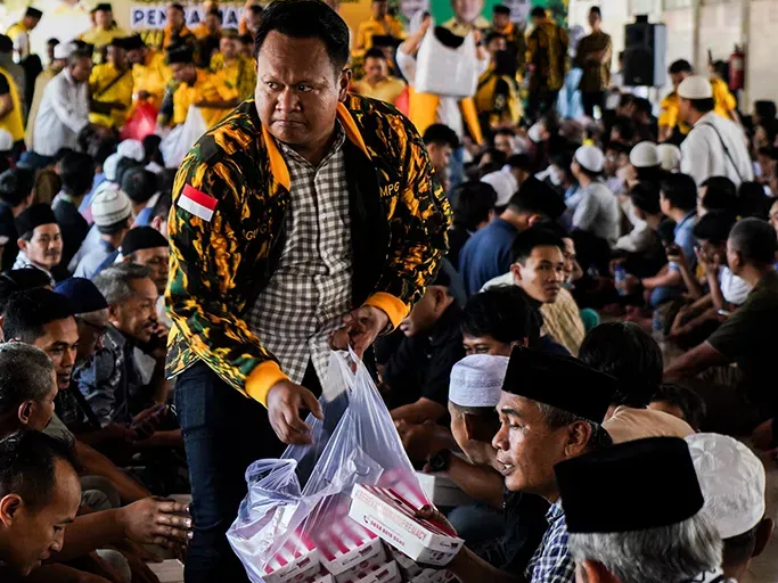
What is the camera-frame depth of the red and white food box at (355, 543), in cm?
328.7
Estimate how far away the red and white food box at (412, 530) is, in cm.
319.9
